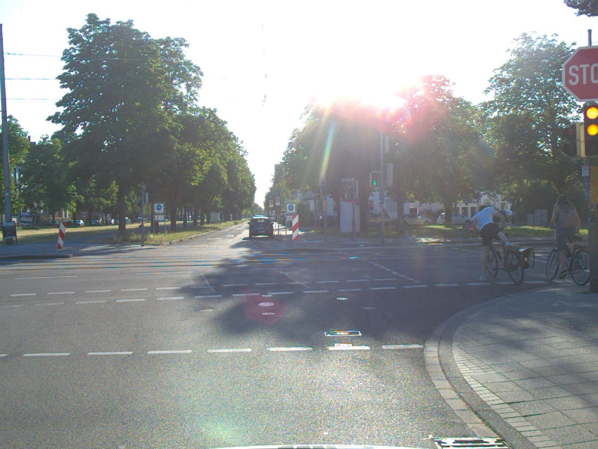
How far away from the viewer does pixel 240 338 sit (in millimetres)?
7757

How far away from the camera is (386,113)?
34542 mm

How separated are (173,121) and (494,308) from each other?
39.5 m

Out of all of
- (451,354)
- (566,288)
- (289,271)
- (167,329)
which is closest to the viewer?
(451,354)

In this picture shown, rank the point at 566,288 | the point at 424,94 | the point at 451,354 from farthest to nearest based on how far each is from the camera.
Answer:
the point at 424,94 → the point at 566,288 → the point at 451,354

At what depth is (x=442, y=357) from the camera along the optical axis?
6816mm

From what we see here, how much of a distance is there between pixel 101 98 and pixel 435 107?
19.4 m

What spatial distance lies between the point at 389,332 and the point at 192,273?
27.2ft

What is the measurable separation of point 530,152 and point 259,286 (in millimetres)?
25862

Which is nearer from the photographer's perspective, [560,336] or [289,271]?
[560,336]

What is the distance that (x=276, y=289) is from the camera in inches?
490

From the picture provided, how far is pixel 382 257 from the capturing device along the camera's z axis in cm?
1909

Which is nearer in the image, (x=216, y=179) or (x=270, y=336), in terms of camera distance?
(x=270, y=336)

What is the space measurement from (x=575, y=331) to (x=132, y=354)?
209 inches

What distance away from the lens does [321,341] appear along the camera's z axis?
746cm

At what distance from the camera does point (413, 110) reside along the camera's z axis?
34.2 metres

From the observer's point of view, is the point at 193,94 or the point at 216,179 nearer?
the point at 193,94

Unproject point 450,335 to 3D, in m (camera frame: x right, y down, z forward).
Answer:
(1.96, 1.36, 7.84)

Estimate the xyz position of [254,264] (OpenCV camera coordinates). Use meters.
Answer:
(-1.27, 1.09, 17.25)

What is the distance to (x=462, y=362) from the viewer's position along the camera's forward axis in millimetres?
6447

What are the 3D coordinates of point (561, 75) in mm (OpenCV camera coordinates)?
(4527, -2445, 10442)

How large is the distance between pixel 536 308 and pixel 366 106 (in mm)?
26803

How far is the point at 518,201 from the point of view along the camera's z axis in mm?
62421
